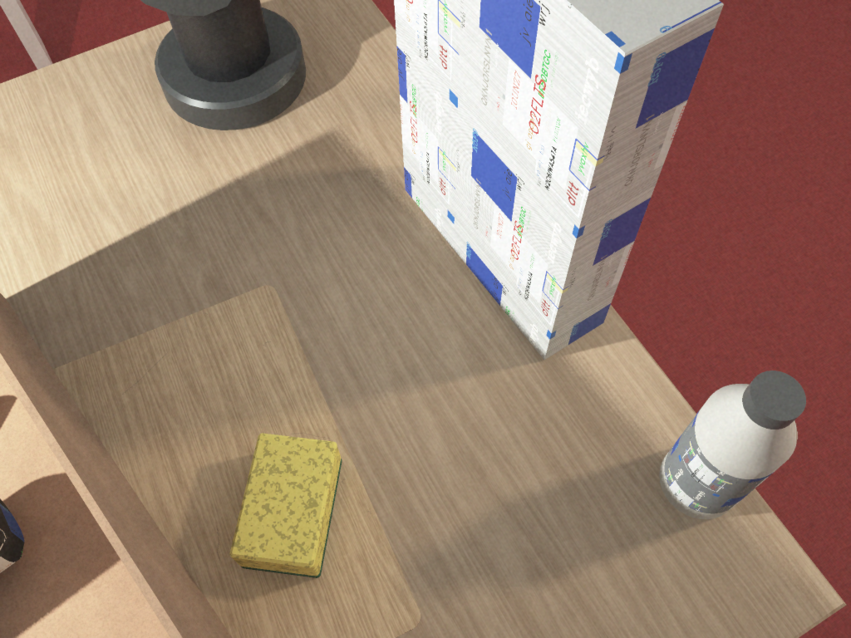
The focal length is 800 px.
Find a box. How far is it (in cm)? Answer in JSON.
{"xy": [544, 139], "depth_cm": 44.9}
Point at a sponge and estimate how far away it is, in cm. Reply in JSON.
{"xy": [287, 506], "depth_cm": 53.0}
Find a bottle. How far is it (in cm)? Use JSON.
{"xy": [733, 444], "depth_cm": 46.3}
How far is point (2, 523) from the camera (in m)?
0.523
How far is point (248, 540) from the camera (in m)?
0.519
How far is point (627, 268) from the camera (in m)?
1.524
